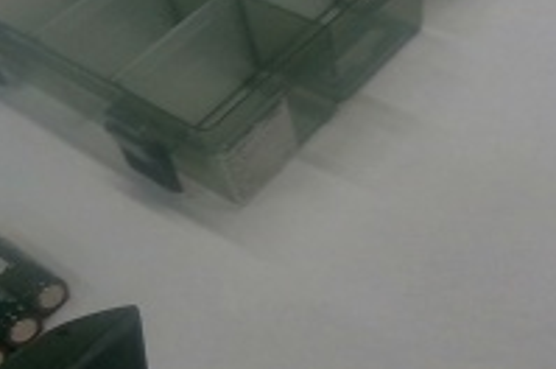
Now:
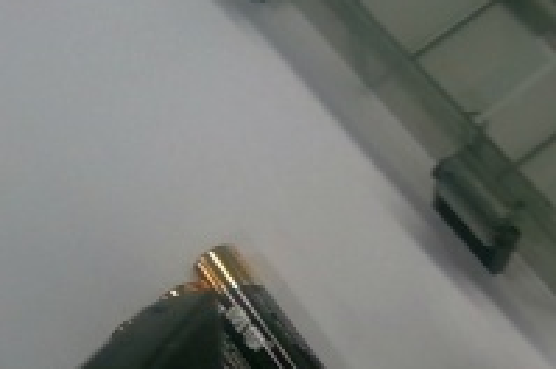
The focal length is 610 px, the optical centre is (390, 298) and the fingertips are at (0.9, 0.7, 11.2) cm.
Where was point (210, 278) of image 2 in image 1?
out of view
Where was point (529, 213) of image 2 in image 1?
[154, 125]
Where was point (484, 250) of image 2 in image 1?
[153, 170]
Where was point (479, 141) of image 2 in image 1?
[123, 96]
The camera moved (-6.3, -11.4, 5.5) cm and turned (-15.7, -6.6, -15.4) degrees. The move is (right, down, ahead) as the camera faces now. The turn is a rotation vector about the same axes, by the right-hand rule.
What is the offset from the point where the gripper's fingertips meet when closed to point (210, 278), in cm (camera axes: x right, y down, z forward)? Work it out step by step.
In image 1: out of view, so can't triangulate
Estimated depth ≈ 16.5 cm
Right of the camera = (x - centre x) × depth / focal length = (210 - 390) × 16.5 / 610 = -4.9 cm
Down from the camera = (y - centre y) × depth / focal length = (278 - 298) × 16.5 / 610 = -0.5 cm
From the fingertips = (right, down, depth) - fingertips = (-4.9, -0.5, 16.5) - (0.9, 0.7, 11.2) = (-5.8, -1.2, 5.3) cm
Between the fingers? no
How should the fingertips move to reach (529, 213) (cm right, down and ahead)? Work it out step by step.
In image 1: (154, 125)
Lens distortion: small
With the camera's turn undone = (154, 125) rotated by (15.7, 6.6, 15.4) degrees = (287, -121)
Shift in y = -121 - 213 = -334 px
Pixels from centre = -121 - 298 = -419 px
Depth = (focal length × move down - pixels from centre × move ahead) / shift = (610 × (-11.4) - (-419) × 5.5) / (-334) = (-6954 - (-2304.5)) / (-334) = -4649.5 / (-334) = 13.9 cm
Right of the camera = (x - centre x) × depth / focal length = (529 - 390) × 13.9 / 610 = 3.2 cm
Down from the camera = (y - centre y) × depth / focal length = (213 - 298) × 13.9 / 610 = -1.9 cm
From the fingertips = (right, down, depth) - fingertips = (3.2, -1.9, 13.9) - (0.9, 0.7, 11.2) = (2.3, -2.6, 2.7) cm
Between the fingers? no
